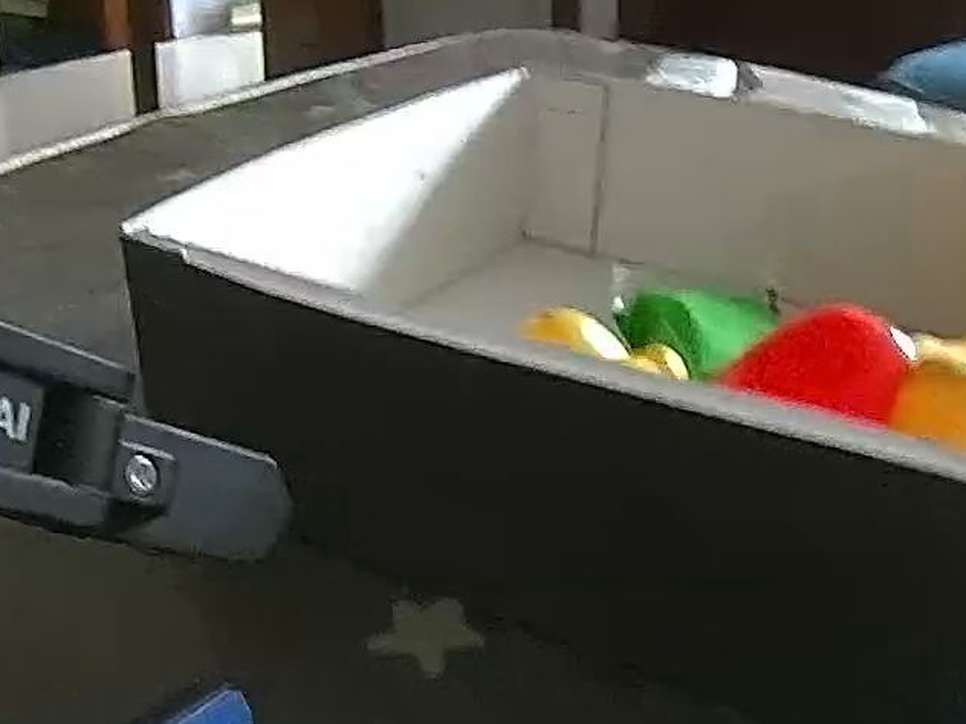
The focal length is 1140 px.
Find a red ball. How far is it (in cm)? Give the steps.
Location: (835, 356)
Edge pixels: (761, 339), (905, 374)
Size in the image = √((905 − 761)² + (374 − 339)²) = 148 px
Real size ≈ 3.5 cm
Depth = focal length × real size / size in the image = 1140 × 3.5 / 148 = 27.0 cm
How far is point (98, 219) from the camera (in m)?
0.464
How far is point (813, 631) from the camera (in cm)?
20.3
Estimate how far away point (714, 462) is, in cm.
19.3
